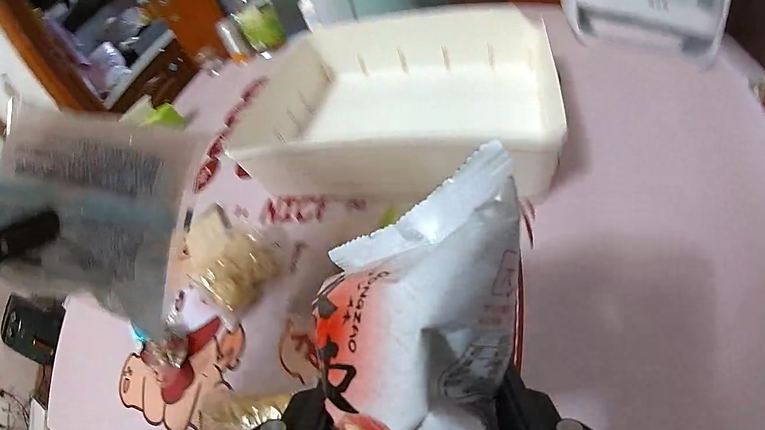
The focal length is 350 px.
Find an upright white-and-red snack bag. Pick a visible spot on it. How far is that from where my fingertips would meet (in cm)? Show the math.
Where the fingertips would meet: pixel (422, 365), depth ≈ 12.9 cm
Upright white-and-red snack bag: pixel (436, 322), depth ≈ 8.0 cm
Forward = object depth − fingertip depth = 8.0 − 12.9 = -4.9 cm
Right of the fingertips ≈ 0.3 cm
Down from the fingertips ≈ -2.4 cm
Straight-line distance = √(forward² + right² + down²) = √((-4.9)² + 0.3² + (-2.4)²) = 5.5 cm
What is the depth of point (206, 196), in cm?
40.3
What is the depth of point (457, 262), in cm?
8.1
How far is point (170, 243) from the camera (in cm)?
15.5
